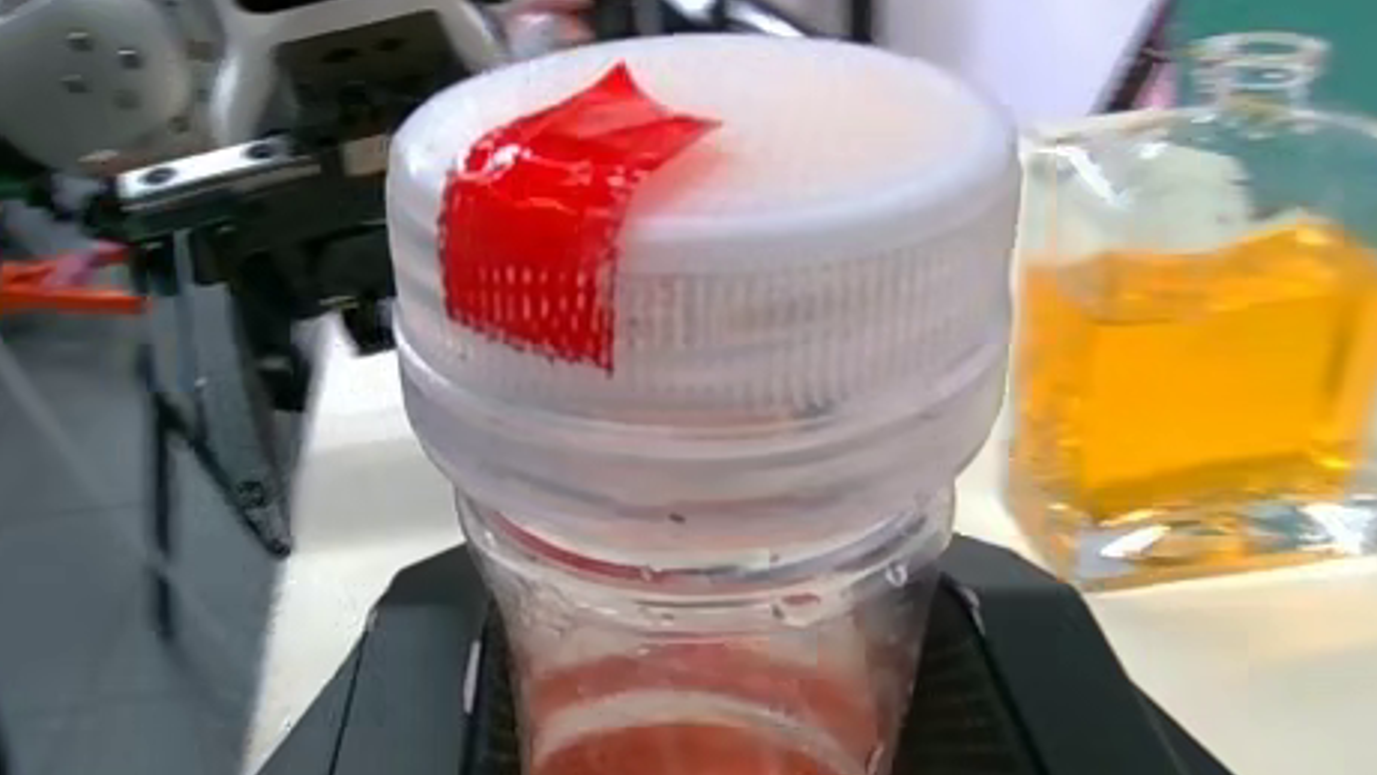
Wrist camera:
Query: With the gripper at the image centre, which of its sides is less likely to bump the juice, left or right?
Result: left
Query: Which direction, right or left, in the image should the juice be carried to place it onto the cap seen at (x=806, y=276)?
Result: left
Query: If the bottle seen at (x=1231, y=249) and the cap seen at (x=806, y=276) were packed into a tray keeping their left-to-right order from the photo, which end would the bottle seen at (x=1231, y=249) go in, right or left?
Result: right
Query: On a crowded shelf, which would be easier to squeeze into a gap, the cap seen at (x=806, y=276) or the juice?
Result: the cap
